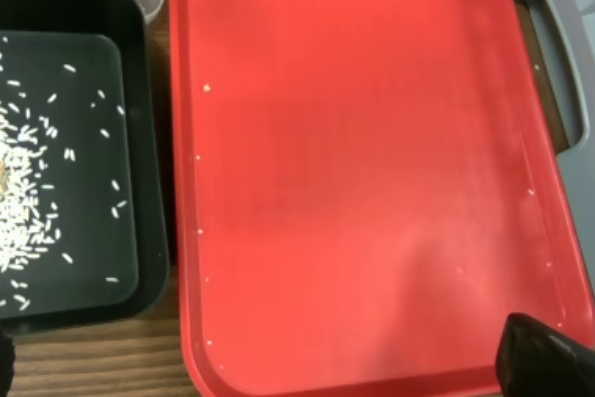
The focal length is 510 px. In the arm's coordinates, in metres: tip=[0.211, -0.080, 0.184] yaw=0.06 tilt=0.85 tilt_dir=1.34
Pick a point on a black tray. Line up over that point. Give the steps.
Black tray: pixel (68, 22)
Going straight down, the gripper lands at: (136, 343)
Error right in the picture ≈ -0.058 m
Error up in the picture ≈ 0.181 m
Picture right, in the arm's axes = (cos(yaw), sin(yaw)) = (cos(0.06), sin(0.06)) = (0.998, 0.060)
Picture up, in the arm's axes = (-sin(yaw), cos(yaw)) = (-0.060, 0.998)
Move = error right × picture right + error up × picture up = -0.058 × (0.998, 0.060) + 0.181 × (-0.060, 0.998) = (-0.069, 0.177) m
New position = tip + move = (0.211, -0.080) + (-0.069, 0.177) = (0.142, 0.097) m
Length of the move = √((-0.069)² + 0.177²) = 0.190 m
Lined up before the move (within 0.02 m)? 0.190 ≥ 0.02, so no
